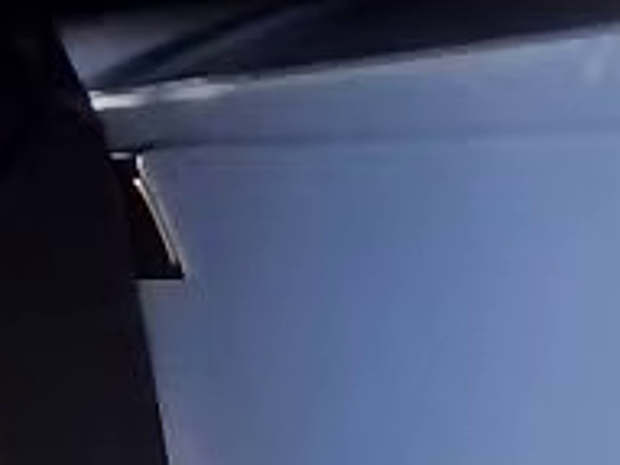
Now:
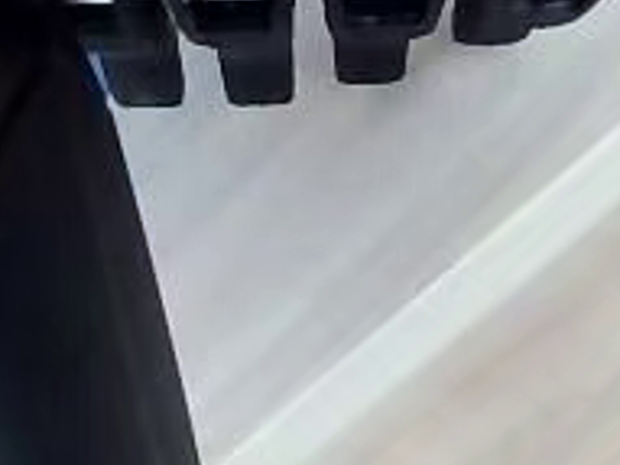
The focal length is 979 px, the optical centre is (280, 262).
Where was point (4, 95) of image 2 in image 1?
on the gripper
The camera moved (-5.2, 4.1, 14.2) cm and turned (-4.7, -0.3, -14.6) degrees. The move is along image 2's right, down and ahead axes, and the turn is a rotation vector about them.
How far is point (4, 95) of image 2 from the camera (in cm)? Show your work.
Same point in image 1: it moves with the camera, so can't triangulate
Depth by eye ~ 5.4 cm
